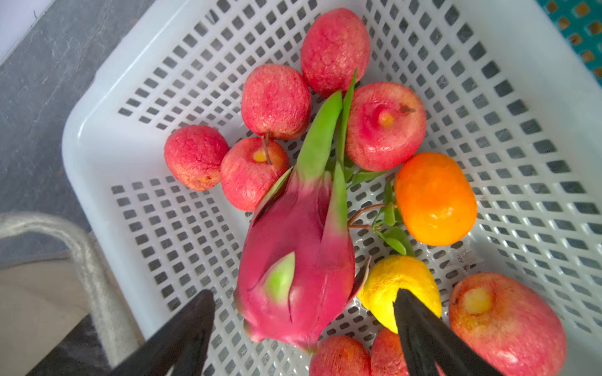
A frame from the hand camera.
In a coordinate system for this image where y increases upward, would the small leafy orange at (433, 191) get a higher y value than the pink dragon fruit at (298, 286)?
A) no
B) yes
Answer: B
If you cut the photo vertically between the small leafy orange at (433, 191) and the pink dragon fruit at (298, 286), would the pink dragon fruit at (298, 286) be on the left-hand piece?
A) no
B) yes
Answer: B
If this photo were rotated 90 degrees clockwise, would the pink dragon fruit at (298, 286) be above or below the yellow fruit at (400, 272)?
A) below
B) above
Answer: B
Taking image rows numbered from the top, is the row of the yellow fruit at (400, 272) minus the row of the small leafy orange at (433, 191) positive or negative?
A) positive
B) negative
Answer: A
In a left-right mirrored copy of this photo, which side shows the small leafy orange at (433, 191), left or right?
A) left
B) right
Answer: A
